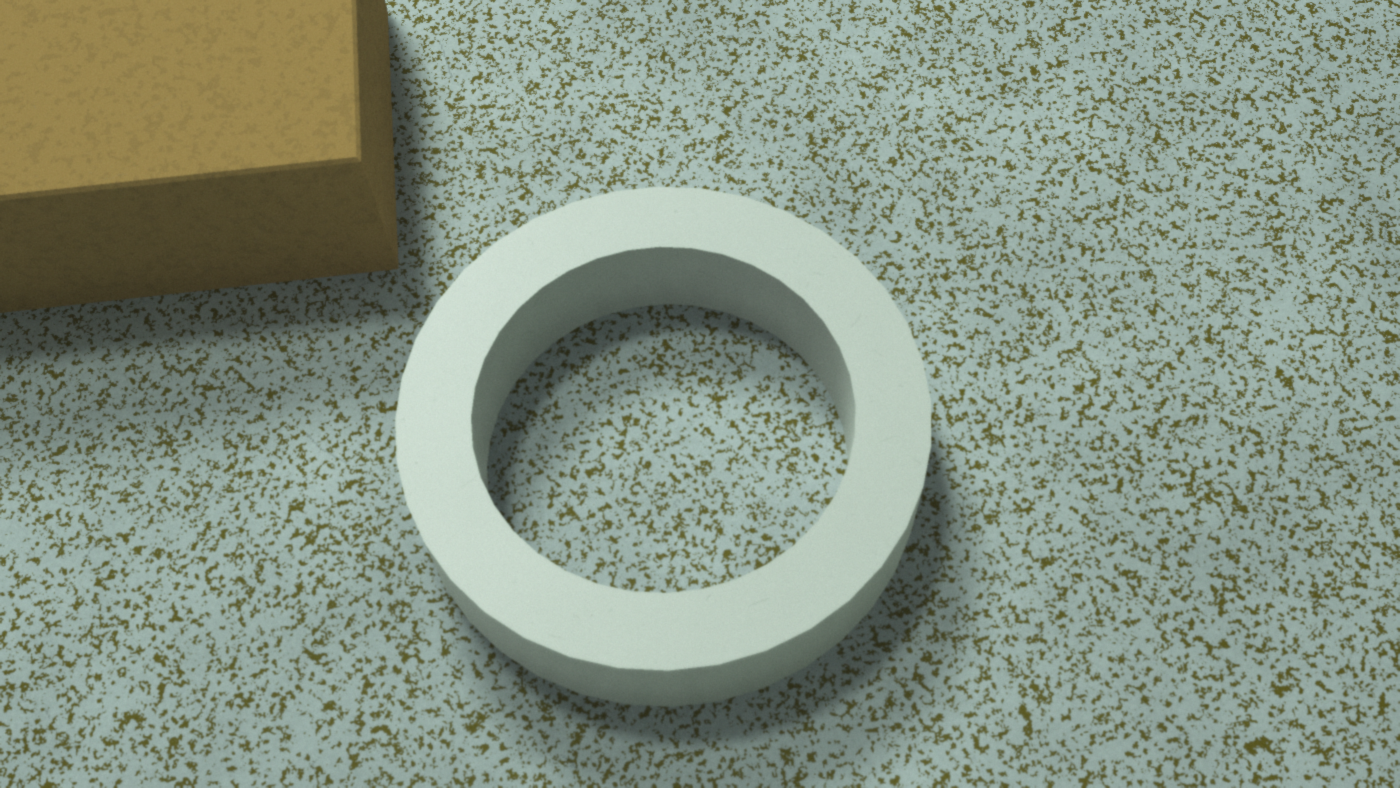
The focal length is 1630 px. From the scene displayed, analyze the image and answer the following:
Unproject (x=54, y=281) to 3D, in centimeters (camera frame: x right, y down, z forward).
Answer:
(-14.0, -2.4, 35.2)

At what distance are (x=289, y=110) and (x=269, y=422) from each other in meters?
0.067

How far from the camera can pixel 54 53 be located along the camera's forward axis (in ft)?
1.114

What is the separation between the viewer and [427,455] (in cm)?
31.8

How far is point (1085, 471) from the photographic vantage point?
34.0 centimetres

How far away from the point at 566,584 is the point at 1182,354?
0.145m

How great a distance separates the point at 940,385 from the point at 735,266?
5.2 cm

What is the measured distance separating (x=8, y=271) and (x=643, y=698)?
0.537ft

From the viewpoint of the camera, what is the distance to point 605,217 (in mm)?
342

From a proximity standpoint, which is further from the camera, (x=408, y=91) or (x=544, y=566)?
(x=408, y=91)

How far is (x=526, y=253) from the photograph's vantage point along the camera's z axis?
33.8 centimetres

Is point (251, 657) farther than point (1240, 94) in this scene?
No

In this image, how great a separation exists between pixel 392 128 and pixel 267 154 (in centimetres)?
5.8

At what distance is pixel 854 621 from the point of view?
32.2cm

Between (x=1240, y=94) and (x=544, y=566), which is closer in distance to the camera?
(x=544, y=566)

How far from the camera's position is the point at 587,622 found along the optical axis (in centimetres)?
30.2

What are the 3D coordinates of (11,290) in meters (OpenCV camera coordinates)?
(-0.149, -0.022, 0.353)

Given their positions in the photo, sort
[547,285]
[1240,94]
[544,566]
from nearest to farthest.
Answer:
[544,566] < [547,285] < [1240,94]

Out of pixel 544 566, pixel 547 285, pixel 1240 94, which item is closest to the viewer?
pixel 544 566

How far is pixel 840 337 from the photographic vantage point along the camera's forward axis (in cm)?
32.8

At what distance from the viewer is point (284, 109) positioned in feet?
1.090

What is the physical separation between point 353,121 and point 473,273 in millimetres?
39

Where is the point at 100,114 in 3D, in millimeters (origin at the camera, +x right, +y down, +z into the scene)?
(-122, -57, 332)
